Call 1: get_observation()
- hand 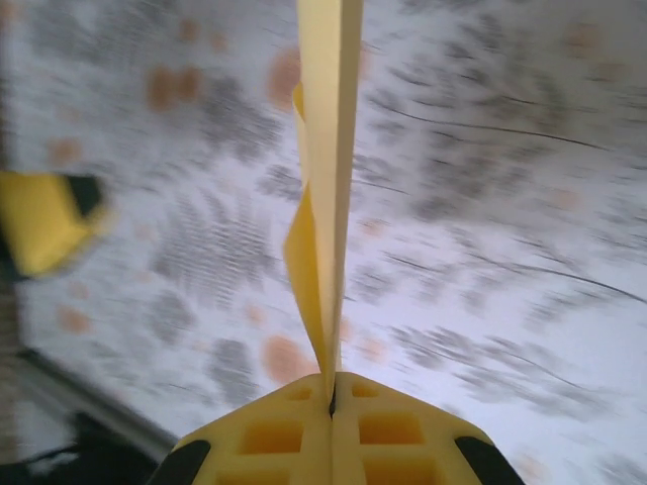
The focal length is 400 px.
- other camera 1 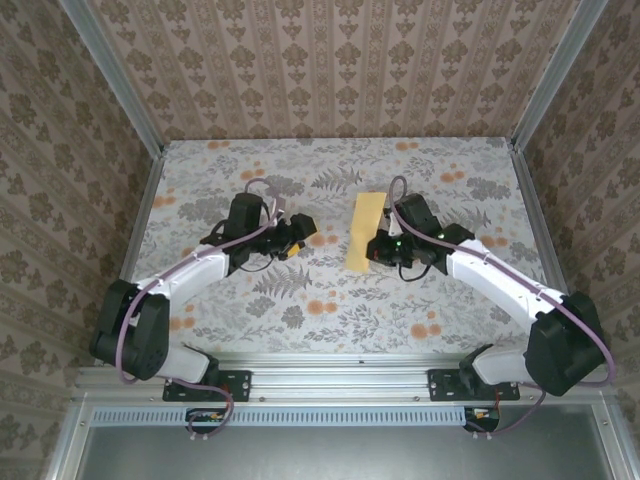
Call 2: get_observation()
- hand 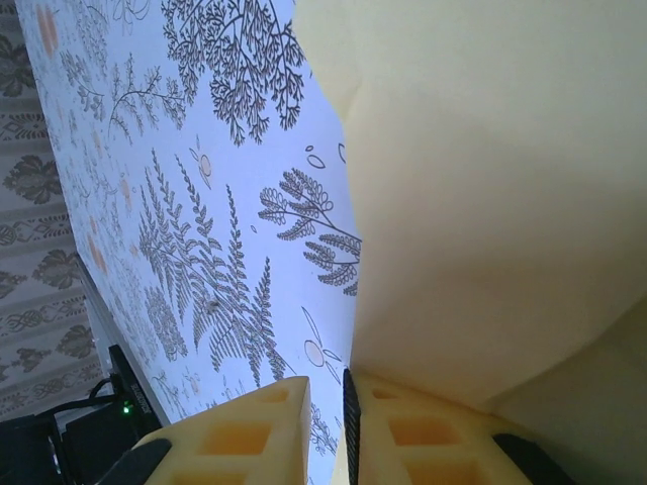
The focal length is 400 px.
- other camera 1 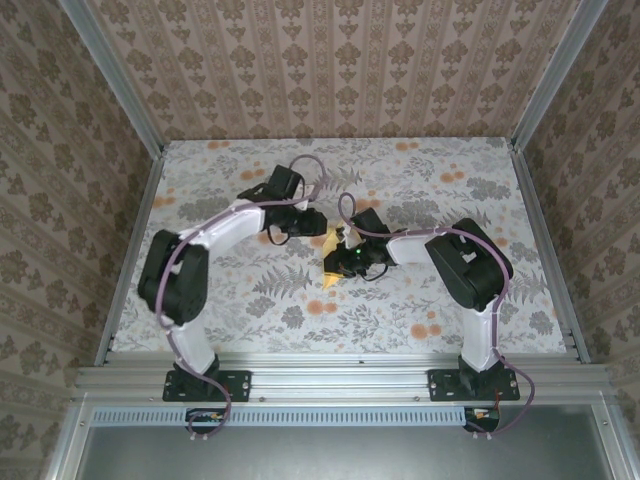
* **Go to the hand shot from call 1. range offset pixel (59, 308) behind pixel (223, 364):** 18.3 centimetres
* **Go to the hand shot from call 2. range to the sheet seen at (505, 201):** 5.7 centimetres
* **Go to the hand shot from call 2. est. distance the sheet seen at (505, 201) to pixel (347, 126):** 3.4 centimetres
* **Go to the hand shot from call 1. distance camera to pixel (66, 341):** 50.6 centimetres
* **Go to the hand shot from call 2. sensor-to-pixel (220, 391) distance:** 19.0 centimetres
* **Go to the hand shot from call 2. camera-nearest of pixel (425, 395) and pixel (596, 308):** pixel (596, 308)
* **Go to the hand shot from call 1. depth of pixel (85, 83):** 40.6 centimetres
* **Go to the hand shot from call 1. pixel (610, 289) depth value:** 16.8 centimetres
